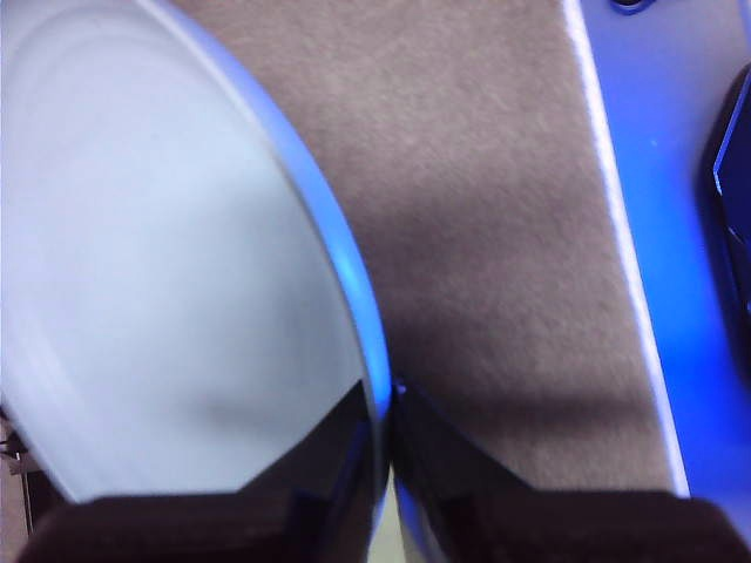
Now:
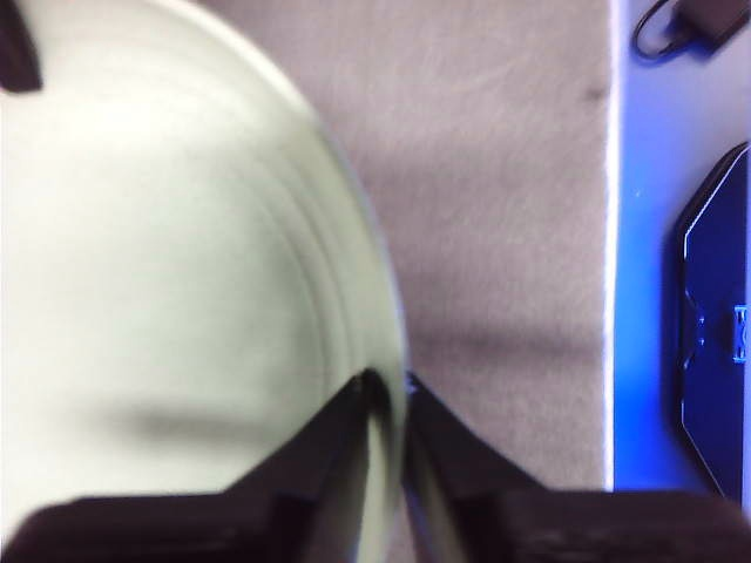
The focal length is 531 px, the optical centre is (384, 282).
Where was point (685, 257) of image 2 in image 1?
[720, 192]
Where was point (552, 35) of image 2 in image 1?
out of view
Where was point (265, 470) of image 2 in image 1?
on the gripper
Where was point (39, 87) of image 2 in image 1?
out of view
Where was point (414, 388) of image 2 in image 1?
on the gripper
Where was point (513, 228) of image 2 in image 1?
[483, 136]
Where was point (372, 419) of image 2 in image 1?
moved
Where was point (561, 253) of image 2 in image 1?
[542, 148]
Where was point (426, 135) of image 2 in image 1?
[372, 67]
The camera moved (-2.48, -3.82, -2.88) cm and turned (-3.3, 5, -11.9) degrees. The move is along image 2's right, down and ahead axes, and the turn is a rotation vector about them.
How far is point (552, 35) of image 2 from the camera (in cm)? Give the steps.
Match in image 1: out of view, so can't triangulate
Depth by eye ≈ 23.5 cm
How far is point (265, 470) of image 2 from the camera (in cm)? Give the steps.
Match in image 1: it moves with the camera, so can't triangulate
Depth by eye ≈ 8.5 cm
